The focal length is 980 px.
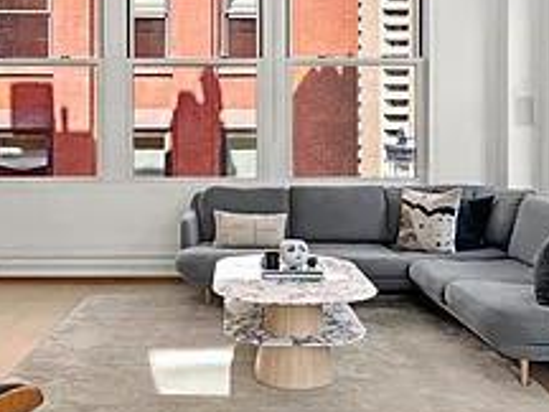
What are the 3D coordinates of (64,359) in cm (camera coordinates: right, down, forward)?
(-106, 77, 494)

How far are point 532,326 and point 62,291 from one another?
3853 mm

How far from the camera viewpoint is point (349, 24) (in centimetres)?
777

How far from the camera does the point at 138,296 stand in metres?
6.91

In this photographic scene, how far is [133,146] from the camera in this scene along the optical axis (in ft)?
25.2

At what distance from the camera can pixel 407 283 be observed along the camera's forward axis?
637cm

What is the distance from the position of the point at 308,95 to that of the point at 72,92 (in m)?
1.89

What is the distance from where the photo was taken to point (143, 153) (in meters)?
7.72

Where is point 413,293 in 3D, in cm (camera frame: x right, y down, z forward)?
(95, 60, 684)

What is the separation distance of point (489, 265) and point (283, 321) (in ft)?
6.32

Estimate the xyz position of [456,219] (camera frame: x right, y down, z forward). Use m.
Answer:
(1.24, 0.09, 6.77)

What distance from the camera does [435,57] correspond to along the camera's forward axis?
7625 millimetres

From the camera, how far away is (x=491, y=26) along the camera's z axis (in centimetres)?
762

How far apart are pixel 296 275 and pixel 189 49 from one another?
3.41m

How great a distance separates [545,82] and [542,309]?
10.2 feet

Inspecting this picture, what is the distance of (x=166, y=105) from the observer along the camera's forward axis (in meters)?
7.74

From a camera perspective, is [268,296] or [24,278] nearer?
[268,296]

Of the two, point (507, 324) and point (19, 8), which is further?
point (19, 8)

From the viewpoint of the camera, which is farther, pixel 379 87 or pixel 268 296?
pixel 379 87

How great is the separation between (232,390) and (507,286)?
1.59 metres

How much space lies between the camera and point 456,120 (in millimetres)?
7666
